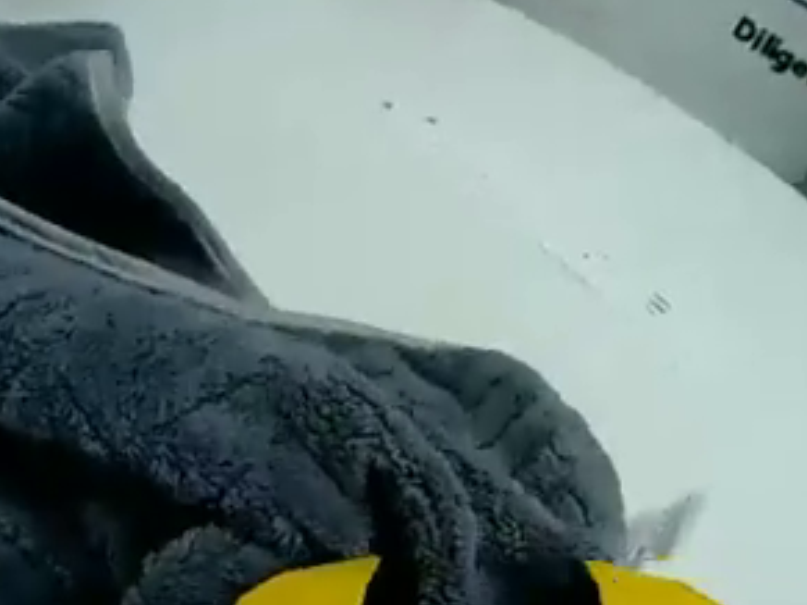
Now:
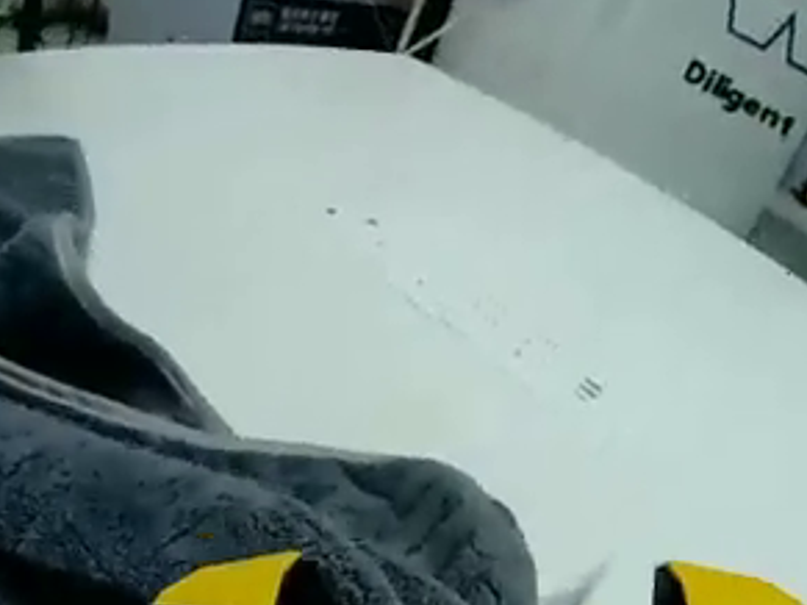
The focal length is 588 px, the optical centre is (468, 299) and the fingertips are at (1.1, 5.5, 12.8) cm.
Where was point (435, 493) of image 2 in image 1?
[506, 388]
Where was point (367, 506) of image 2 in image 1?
[429, 397]
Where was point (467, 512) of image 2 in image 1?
[542, 410]
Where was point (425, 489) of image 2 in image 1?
[494, 383]
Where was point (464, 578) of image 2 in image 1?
[542, 485]
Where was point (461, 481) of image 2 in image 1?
[533, 378]
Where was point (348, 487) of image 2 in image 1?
[405, 373]
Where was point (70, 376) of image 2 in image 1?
[94, 232]
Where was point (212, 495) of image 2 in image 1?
[253, 357]
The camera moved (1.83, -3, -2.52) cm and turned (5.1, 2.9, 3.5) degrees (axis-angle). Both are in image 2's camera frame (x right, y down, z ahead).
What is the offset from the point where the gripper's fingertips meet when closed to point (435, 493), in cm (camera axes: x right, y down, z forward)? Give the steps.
Match in image 1: (506, 388)
Lens distortion: too large to triangulate
Estimated depth: about 22.2 cm
Right of the camera: about -1.3 cm
Down from the camera: about 7.7 cm
From the fingertips = (right, down, depth) - fingertips = (-1.3, 7.7, 22.2) - (1.1, 5.5, 12.8) = (-2.4, 2.2, 9.4) cm
Would the fingertips close on that exact spot? no
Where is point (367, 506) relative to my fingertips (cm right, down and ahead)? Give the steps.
Match in image 1: (429, 397)
Lens distortion: too large to triangulate
Estimated depth: about 21.1 cm
Right of the camera: about -3.8 cm
Down from the camera: about 7.9 cm
From the fingertips = (right, down, depth) - fingertips = (-3.8, 7.9, 21.1) - (1.1, 5.5, 12.8) = (-4.9, 2.4, 8.3) cm
Would the fingertips close on that exact spot? no
